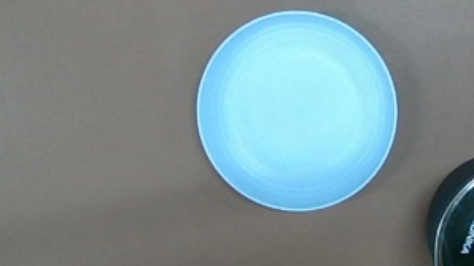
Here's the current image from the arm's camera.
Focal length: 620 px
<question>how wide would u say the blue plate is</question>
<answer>It measures about 20.1 cm.</answer>
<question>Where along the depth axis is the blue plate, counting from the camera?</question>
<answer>Approximately 63.2 cm.</answer>
